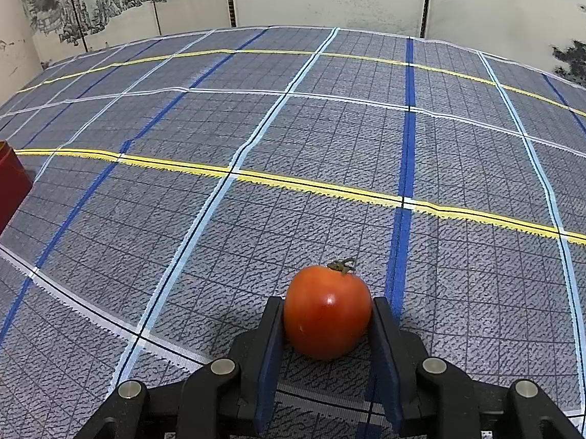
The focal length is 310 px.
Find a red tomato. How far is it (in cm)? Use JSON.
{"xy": [328, 312], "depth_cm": 10.0}
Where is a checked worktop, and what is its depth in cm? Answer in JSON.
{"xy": [481, 166], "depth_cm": 19.0}
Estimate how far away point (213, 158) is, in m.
0.20
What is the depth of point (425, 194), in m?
0.17
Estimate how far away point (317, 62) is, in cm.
30.0
